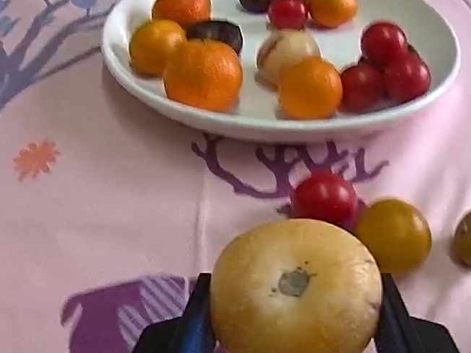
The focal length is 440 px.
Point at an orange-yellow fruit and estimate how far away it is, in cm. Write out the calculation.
Position in the image: (393, 235)
Edges: (372, 202), (418, 266)
Size in the image = √((418 − 372)² + (266 − 202)²) = 79 px
Real size ≈ 3.5 cm
Distance = focal length × real size / size in the image = 440 × 3.5 / 79 = 19.5 cm
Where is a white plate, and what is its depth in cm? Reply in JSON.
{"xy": [434, 27], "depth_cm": 32.0}
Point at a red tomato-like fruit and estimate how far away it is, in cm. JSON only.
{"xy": [323, 199], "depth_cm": 20.3}
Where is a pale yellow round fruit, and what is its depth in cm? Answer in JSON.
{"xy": [296, 296], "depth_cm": 9.6}
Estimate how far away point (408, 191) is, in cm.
23.8
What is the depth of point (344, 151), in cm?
25.6
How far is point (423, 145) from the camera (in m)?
0.264
